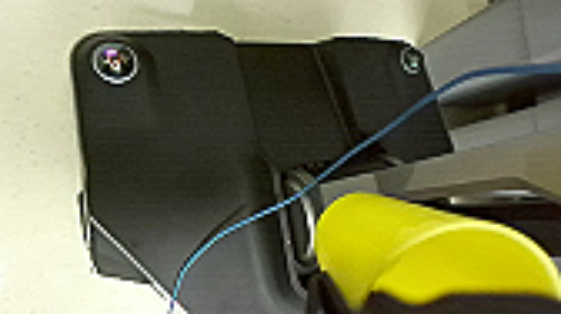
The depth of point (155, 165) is 39cm.
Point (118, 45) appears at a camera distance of 39cm.
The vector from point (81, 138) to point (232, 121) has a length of 19cm.
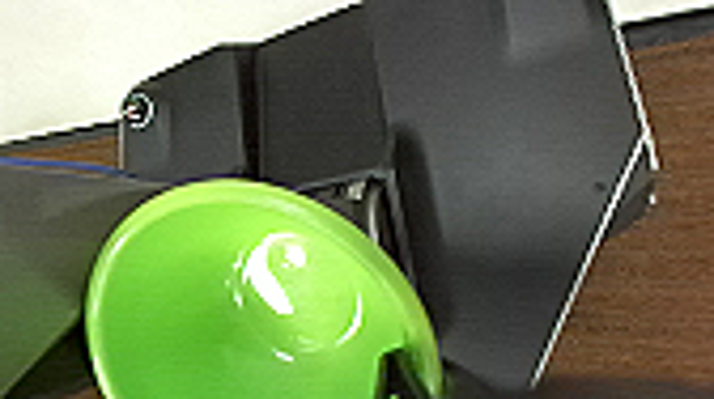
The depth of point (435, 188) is 39cm.
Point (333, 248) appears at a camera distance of 15cm.
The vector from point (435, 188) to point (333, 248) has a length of 26cm.
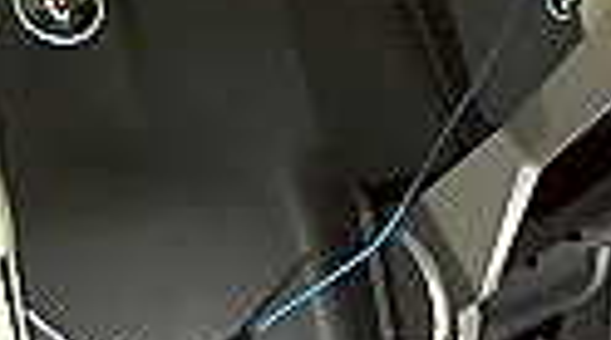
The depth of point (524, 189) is 24cm.
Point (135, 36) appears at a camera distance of 33cm.
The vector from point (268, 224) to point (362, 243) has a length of 7cm.
